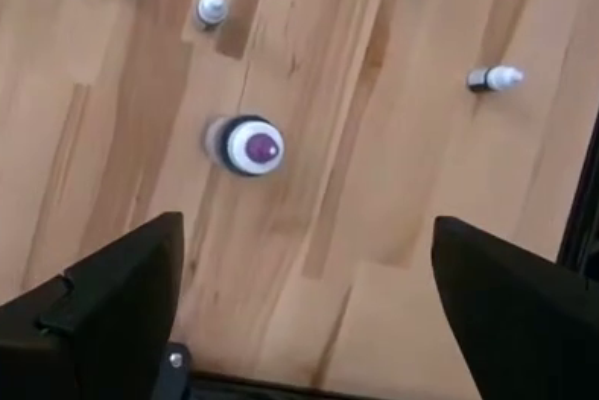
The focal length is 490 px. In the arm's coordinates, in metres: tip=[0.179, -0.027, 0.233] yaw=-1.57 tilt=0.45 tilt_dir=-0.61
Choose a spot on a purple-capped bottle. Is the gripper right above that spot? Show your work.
Purple-capped bottle: pixel (250, 146)
Going straight down, the gripper lands at: (197, 187)
Error right in the image ≈ 0.016 m
Error up in the image ≈ 0.025 m
Image right, in the arm's axes = (cos(yaw), sin(yaw)) = (cos(-1.57), sin(-1.57)) = (0.001, -1.000)
Image up, in the arm's axes = (-sin(yaw), cos(yaw)) = (1.000, 0.001)
Move = error right × image right + error up × image up = 0.016 × (0.001, -1.000) + 0.025 × (1.000, 0.001) = (0.025, -0.016) m
Goal = tip + move = (0.179, -0.027) + (0.025, -0.016) = (0.204, -0.043) m
Length of the move = √(0.025² + (-0.016)²) = 0.030 m
Lined up (within 0.02 m)? 0.030 ≥ 0.02, so no
